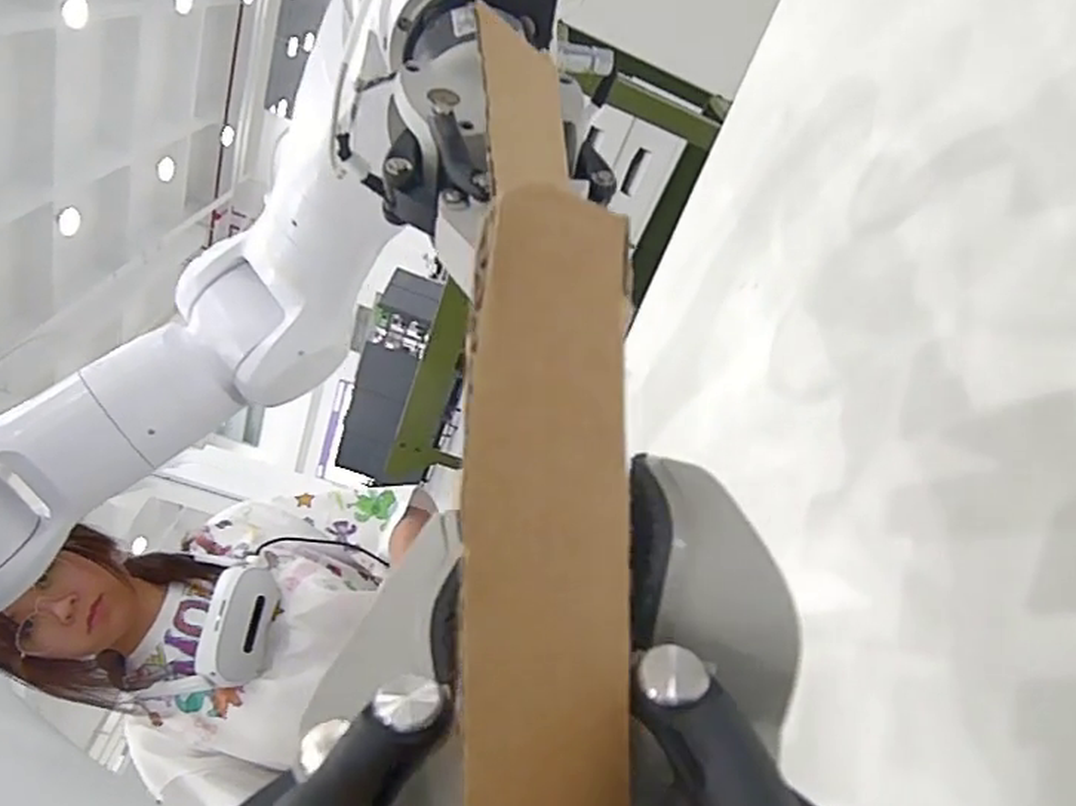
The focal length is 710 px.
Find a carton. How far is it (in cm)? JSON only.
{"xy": [544, 439], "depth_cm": 9.3}
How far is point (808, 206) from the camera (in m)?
0.403
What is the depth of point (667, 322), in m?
0.595
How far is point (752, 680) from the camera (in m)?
0.099
